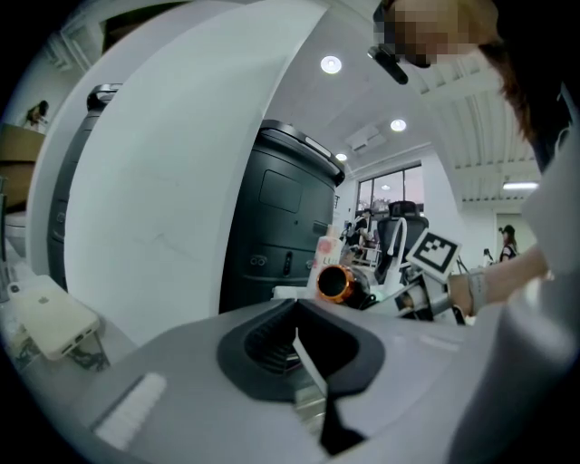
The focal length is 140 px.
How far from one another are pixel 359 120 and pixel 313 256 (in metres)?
5.513

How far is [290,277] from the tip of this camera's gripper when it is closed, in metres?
0.415

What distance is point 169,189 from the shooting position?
0.102 metres

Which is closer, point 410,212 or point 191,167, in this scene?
point 191,167

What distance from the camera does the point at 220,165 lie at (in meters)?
0.125

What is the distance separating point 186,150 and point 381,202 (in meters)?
6.856

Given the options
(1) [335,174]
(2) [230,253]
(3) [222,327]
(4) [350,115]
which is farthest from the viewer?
(4) [350,115]

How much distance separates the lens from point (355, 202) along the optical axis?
660.1 centimetres

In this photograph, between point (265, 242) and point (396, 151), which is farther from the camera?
point (396, 151)

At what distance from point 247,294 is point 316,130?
5.918 m

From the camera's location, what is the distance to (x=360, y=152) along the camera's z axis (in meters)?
5.054

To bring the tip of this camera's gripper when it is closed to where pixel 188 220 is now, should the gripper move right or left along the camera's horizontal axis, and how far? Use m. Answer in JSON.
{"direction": "left", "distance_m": 0.109}

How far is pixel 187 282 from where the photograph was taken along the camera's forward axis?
117 mm

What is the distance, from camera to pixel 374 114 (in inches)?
127.86

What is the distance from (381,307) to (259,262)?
14.42 inches

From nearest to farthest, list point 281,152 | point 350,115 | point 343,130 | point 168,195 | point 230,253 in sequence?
point 168,195
point 230,253
point 281,152
point 350,115
point 343,130

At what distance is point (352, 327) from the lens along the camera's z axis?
60 millimetres

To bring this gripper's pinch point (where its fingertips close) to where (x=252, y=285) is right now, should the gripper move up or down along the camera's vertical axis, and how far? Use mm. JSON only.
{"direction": "down", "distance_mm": 125}

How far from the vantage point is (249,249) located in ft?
1.390

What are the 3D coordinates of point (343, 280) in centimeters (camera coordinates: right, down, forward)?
(7.7, 7.3, 19.1)

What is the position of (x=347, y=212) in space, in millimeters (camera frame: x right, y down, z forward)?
(2806, -981, 6665)

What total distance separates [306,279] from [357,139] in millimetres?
6016

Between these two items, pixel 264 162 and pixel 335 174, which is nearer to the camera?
pixel 264 162

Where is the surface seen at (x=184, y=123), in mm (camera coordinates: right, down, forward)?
(-114, -114, 98)

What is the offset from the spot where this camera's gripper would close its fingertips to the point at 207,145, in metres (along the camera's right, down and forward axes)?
(-0.096, -0.142, 0.004)

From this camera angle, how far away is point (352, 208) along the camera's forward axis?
6.606m

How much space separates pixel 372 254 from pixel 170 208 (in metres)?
4.188
